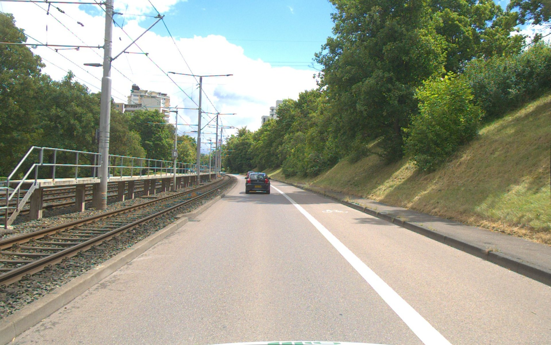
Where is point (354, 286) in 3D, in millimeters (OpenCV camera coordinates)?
(1027, 1524, 6376)

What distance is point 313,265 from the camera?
25.5 ft

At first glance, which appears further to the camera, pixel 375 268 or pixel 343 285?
pixel 375 268

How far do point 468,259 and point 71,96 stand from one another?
138 ft

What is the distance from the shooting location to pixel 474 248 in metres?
8.99

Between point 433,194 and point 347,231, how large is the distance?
6502 mm

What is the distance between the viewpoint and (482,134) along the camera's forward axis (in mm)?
20955

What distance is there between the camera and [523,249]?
27.7ft

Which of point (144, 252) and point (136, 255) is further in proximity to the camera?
point (144, 252)

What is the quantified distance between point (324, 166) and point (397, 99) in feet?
84.0

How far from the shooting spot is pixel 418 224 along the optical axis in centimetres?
1234

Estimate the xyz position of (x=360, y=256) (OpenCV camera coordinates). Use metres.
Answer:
(1.50, 1.53, 8.60)

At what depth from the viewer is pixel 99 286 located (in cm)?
606

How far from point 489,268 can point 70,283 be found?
20.8ft

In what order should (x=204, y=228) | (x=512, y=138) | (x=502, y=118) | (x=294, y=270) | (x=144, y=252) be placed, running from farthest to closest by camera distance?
(x=502, y=118), (x=512, y=138), (x=204, y=228), (x=144, y=252), (x=294, y=270)

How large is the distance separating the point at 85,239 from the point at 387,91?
2249 cm

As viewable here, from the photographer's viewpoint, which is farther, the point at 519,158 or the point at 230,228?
the point at 519,158

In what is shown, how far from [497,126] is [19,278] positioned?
2196 cm

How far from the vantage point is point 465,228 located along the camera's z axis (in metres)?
11.5

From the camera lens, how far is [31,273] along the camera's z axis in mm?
6779

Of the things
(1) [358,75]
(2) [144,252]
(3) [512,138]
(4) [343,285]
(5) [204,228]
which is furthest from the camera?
(1) [358,75]

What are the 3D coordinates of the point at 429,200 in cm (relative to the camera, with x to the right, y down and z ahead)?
(548, 107, 1701)

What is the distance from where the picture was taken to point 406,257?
28.0 ft
